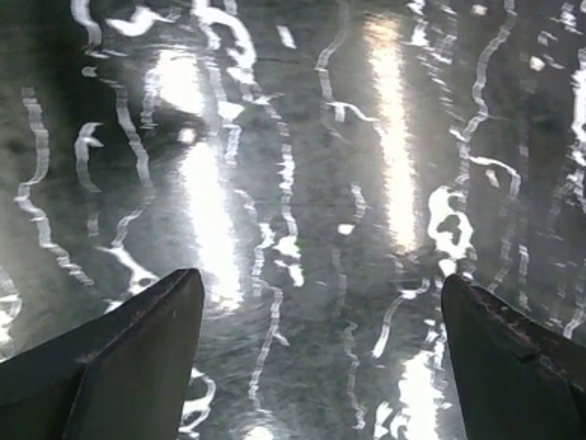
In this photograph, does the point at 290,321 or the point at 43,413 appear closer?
the point at 43,413

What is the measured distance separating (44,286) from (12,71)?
85mm

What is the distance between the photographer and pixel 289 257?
28.3 cm

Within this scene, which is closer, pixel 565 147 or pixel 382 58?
pixel 382 58

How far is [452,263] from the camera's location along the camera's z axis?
322 millimetres

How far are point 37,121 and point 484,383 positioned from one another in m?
0.188

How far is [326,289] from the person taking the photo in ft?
0.971

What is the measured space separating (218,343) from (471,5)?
204 millimetres

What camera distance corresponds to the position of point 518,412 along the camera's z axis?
0.089 meters

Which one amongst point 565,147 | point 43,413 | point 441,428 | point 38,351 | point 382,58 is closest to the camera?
point 43,413

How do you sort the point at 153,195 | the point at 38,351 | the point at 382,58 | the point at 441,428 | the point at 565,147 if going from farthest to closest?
the point at 441,428, the point at 565,147, the point at 382,58, the point at 153,195, the point at 38,351

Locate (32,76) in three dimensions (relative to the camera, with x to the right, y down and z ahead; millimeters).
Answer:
(-96, -53, 220)

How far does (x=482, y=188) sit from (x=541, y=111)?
2.14 inches

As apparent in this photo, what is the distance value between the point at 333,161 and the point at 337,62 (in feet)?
0.148

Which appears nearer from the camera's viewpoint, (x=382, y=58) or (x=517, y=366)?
(x=517, y=366)

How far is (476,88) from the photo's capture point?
294 millimetres

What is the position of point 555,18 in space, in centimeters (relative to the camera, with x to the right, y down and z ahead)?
(13.9, -10.7, 30.1)

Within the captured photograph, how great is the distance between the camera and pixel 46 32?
0.217 meters

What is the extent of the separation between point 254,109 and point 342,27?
54 millimetres

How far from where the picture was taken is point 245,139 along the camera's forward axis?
25.7 centimetres

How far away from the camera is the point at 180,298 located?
12.9 cm

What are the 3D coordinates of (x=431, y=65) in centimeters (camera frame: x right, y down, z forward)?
(6.7, -7.5, 28.1)

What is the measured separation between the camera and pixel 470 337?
11.9 centimetres
